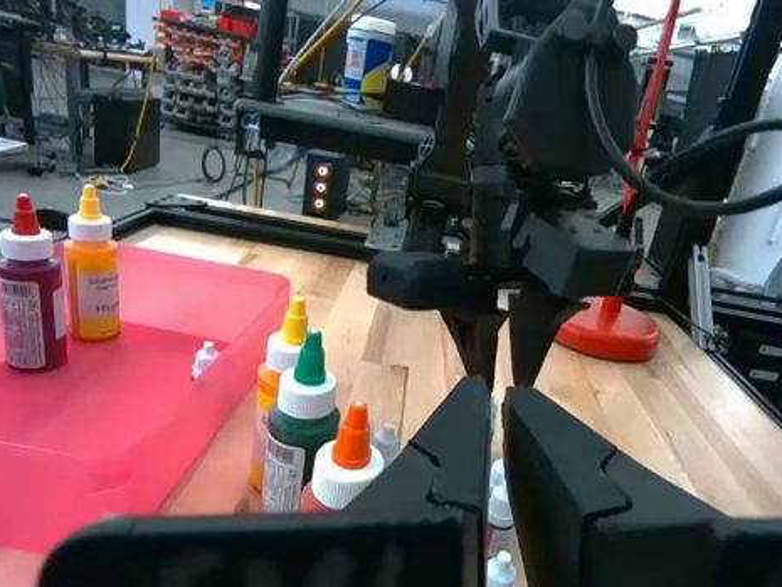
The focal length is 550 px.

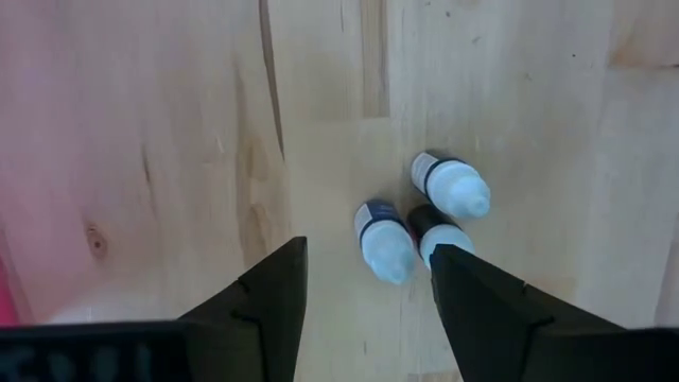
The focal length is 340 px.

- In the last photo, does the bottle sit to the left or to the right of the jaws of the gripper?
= right
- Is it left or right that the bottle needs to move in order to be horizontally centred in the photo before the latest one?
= right
